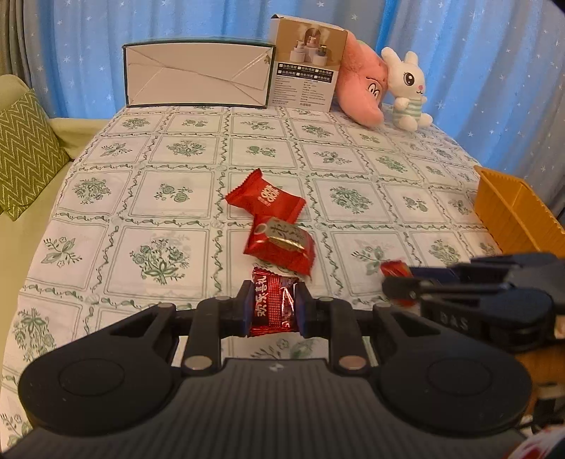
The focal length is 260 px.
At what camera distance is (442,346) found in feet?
0.19

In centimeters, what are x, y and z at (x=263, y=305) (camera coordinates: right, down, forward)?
(-0.6, 4.3, 13.4)

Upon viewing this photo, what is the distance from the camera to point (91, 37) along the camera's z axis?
0.62 m

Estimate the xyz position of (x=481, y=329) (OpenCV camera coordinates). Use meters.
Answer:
(0.109, 0.056, 0.099)

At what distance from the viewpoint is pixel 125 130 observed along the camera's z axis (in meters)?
0.35

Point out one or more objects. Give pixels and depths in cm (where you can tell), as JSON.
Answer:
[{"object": "tan printed product box", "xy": [305, 67], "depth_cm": 44.3}, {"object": "pink plush toy", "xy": [362, 95], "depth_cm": 46.8}, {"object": "green zigzag cushion", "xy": [25, 152]}, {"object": "gold label", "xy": [285, 233], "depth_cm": 21.1}, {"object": "striped shirt", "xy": [414, 108], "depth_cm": 49.1}, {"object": "orange ribbed plastic basket", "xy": [512, 212]}]

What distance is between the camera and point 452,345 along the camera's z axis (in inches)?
2.28

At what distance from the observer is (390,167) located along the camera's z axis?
37.4 cm

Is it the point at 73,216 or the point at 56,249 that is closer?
the point at 56,249

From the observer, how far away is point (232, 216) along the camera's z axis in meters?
0.26

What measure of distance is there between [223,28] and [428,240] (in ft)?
2.64

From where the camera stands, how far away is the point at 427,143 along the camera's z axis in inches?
20.13

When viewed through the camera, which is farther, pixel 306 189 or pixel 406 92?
pixel 406 92

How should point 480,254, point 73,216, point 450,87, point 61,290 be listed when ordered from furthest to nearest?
1. point 450,87
2. point 480,254
3. point 73,216
4. point 61,290

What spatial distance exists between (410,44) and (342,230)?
0.68 metres

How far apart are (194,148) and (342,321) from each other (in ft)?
1.02

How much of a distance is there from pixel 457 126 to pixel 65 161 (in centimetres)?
153.4

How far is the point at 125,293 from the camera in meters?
0.18
